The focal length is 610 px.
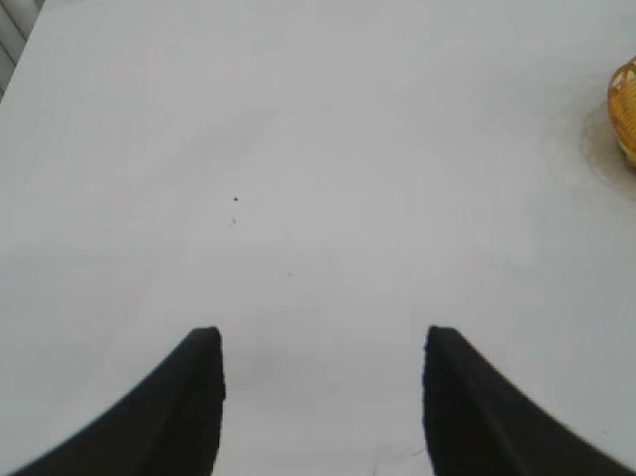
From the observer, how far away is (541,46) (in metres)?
0.51

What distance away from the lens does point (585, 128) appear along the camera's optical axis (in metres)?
0.46

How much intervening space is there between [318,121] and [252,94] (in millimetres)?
63

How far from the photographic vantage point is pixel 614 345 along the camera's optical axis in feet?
1.18

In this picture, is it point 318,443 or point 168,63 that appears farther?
point 168,63

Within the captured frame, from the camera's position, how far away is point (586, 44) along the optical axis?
514 millimetres

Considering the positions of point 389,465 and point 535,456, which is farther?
point 389,465

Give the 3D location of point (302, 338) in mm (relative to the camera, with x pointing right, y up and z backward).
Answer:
(-9, -61, -373)

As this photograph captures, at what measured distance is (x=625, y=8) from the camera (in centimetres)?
53.7

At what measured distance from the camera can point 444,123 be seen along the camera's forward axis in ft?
1.54

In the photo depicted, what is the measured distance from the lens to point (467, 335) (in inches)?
14.46

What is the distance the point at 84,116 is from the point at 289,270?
0.23 m

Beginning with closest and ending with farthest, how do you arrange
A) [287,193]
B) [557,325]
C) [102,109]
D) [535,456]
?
[535,456] → [557,325] → [287,193] → [102,109]

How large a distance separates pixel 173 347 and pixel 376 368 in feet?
0.40

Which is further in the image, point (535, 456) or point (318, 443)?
point (318, 443)

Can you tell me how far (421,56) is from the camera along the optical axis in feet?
1.69

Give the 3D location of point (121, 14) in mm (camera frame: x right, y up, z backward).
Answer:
(-181, 206, -567)

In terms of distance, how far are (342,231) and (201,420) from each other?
0.32m

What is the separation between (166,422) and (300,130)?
1.314 feet

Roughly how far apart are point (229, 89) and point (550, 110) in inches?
10.03

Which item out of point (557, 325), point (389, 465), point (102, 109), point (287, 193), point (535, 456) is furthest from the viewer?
point (102, 109)

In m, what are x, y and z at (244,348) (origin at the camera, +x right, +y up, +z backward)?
(-0.044, -0.067, -0.371)

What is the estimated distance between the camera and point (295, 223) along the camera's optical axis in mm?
422
